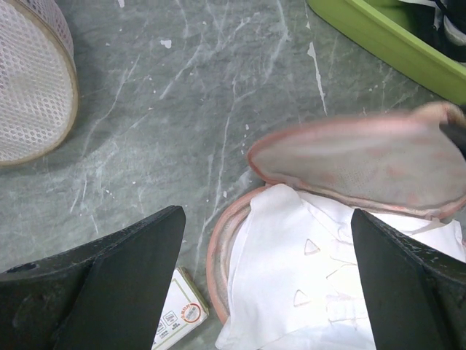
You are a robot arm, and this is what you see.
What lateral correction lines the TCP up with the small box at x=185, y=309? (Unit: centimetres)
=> Left: 8.1 cm
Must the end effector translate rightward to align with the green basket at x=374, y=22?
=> Yes
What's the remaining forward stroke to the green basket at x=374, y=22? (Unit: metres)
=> 0.275 m
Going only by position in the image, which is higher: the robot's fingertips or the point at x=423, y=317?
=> The robot's fingertips
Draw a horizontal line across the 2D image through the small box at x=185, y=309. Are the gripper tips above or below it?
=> Above
